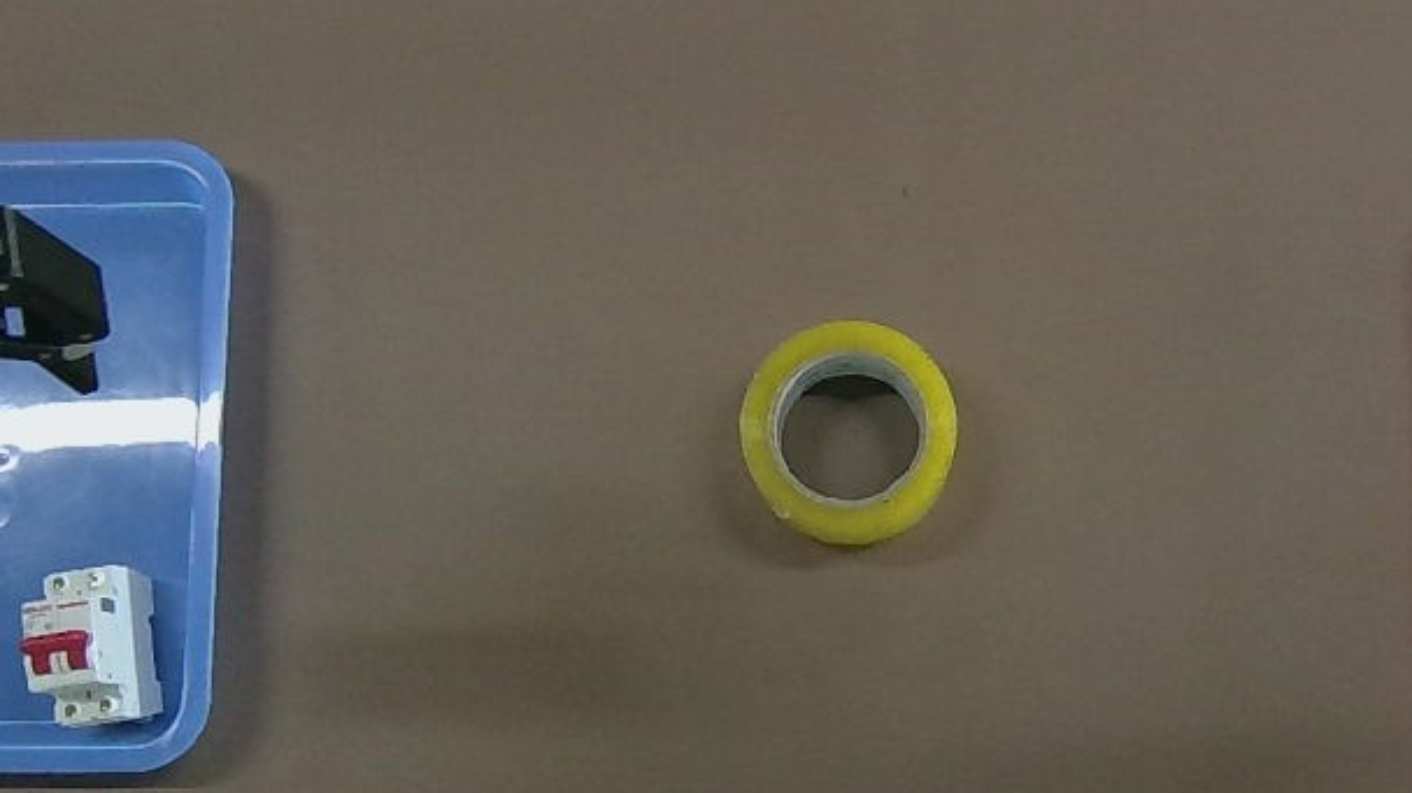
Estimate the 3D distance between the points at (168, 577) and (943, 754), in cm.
42.1
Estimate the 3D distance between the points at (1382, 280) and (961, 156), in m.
0.242
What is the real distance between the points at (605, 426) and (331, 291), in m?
0.170
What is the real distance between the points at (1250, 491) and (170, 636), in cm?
57.7
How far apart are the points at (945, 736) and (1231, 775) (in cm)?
15.3
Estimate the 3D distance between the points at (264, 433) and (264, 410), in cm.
1.3
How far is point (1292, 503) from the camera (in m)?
0.855
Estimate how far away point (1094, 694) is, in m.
0.847
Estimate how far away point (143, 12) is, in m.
0.887
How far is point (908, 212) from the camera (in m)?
0.879
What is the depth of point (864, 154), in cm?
88.0
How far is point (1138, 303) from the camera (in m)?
0.874
